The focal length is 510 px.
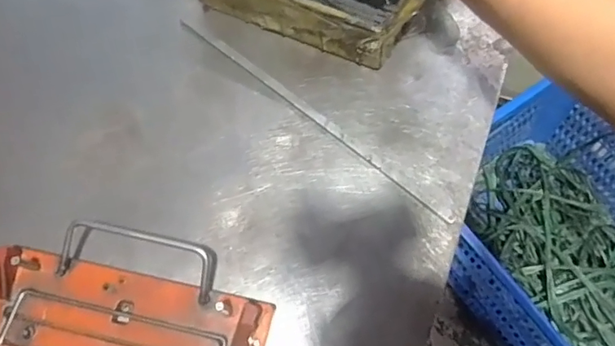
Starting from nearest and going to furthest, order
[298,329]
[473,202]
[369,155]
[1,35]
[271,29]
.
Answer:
[298,329] < [369,155] < [271,29] < [1,35] < [473,202]

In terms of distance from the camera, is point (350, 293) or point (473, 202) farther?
point (473, 202)

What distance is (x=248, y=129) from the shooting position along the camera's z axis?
50.3 cm

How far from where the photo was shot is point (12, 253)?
444 millimetres

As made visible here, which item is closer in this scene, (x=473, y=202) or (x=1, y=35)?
(x=1, y=35)

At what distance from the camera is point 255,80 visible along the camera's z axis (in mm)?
518

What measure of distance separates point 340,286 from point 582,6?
0.933 feet

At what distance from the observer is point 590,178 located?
43.35 inches

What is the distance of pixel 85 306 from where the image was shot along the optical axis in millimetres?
443

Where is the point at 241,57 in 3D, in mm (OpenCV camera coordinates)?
(-69, -122, 526)

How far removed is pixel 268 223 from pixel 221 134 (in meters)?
0.101

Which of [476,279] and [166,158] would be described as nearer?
[166,158]

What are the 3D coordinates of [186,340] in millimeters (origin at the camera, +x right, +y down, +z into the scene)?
(-97, 133, 429)

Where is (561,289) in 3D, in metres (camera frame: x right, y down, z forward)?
(0.500, 0.226, 1.023)

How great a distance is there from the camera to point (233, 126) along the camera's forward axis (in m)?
0.504

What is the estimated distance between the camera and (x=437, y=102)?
504 millimetres

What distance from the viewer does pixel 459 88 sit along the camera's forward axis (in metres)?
0.505

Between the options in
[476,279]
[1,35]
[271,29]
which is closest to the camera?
[271,29]

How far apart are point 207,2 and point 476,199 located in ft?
2.692

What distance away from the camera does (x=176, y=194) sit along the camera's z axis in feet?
1.575

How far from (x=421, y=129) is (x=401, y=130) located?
0.066ft

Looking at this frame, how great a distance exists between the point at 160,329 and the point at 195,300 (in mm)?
35

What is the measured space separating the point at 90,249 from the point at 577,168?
40.11 inches
